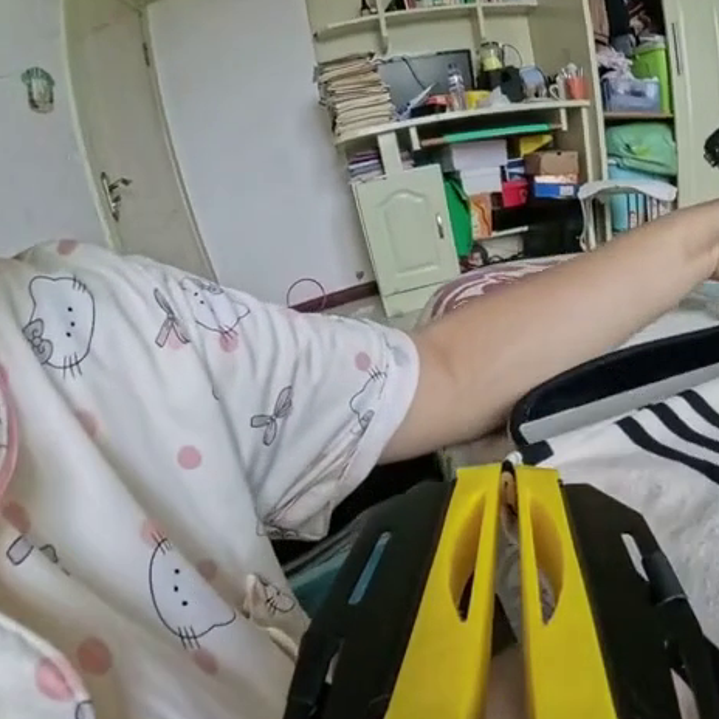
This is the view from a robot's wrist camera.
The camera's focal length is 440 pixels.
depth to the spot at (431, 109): 1.95 m
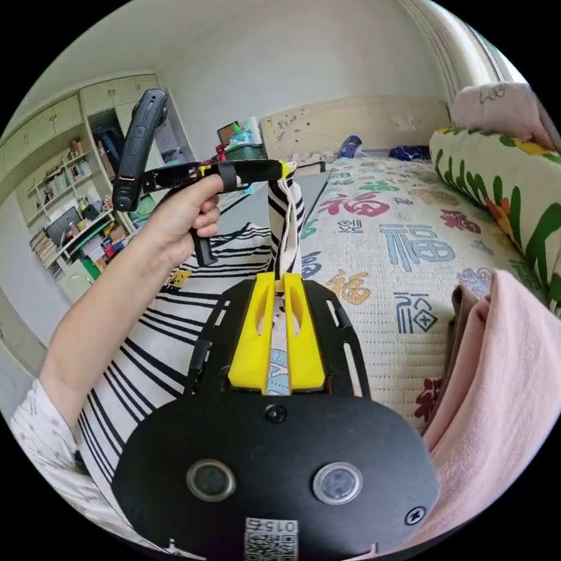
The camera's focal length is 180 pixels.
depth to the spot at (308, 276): 0.28 m
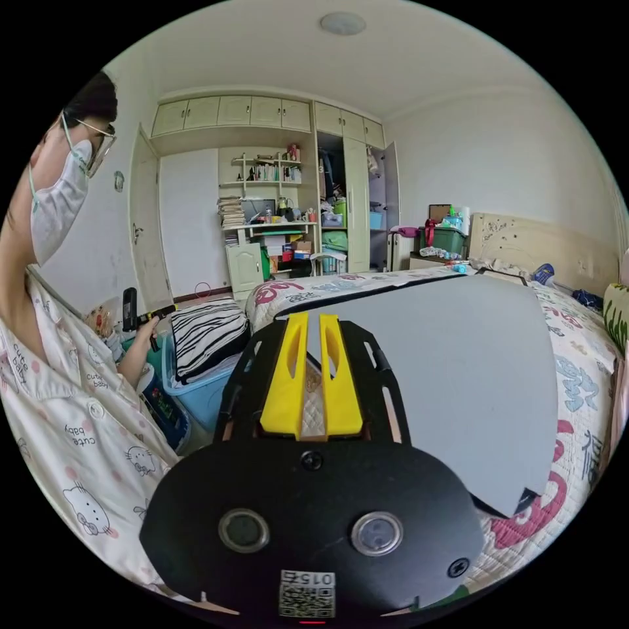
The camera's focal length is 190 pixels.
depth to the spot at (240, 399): 0.07 m
